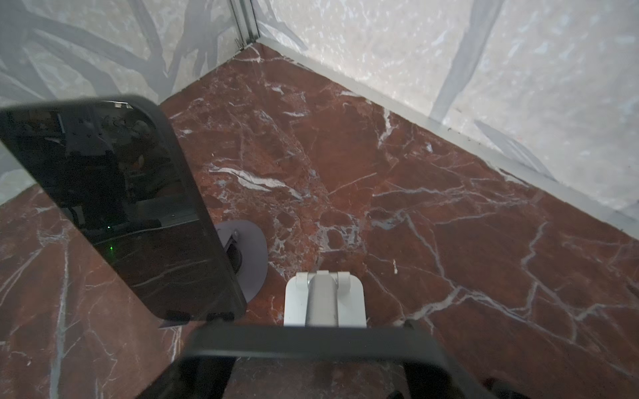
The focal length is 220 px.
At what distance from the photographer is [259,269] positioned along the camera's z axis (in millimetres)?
213

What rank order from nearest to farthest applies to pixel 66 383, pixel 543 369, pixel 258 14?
1. pixel 543 369
2. pixel 66 383
3. pixel 258 14

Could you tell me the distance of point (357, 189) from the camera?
0.805 feet

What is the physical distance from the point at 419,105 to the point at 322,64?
7.03 inches

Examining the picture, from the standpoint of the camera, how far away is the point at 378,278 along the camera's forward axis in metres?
0.201

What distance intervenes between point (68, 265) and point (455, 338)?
0.375 metres

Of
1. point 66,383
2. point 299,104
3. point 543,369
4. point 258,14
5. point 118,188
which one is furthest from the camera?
point 258,14

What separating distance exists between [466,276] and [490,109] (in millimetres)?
181

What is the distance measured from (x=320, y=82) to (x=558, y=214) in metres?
0.309

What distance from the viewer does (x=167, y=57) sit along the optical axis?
15.48 inches

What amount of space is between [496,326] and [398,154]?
0.566 ft

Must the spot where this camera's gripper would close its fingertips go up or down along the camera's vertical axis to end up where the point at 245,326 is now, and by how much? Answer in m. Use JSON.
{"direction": "up", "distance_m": 0.020}

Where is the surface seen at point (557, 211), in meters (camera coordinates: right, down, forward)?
(0.235, 0.009, 0.214)

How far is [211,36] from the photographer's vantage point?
0.426m

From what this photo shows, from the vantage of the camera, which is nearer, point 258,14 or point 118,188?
point 118,188

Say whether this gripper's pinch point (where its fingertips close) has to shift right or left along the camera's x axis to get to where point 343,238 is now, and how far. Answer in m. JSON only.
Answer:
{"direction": "right", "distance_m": 0.033}

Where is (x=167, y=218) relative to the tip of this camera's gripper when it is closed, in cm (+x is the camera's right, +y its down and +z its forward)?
(-7.1, -4.2, 1.8)

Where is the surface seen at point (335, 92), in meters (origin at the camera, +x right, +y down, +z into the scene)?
(0.034, -0.145, 0.322)

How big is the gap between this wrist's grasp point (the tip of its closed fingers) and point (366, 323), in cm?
10.5

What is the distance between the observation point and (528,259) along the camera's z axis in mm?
196

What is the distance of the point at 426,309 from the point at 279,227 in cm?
14.8

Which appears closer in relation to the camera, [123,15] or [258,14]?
[123,15]

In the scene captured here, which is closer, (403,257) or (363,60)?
(403,257)

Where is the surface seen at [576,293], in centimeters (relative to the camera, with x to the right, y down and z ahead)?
(21.5, 6.9, 18.2)

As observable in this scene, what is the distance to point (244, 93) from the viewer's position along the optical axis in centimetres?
34.3

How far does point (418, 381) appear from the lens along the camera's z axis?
0.065 m

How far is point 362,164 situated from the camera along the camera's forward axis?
0.260 m
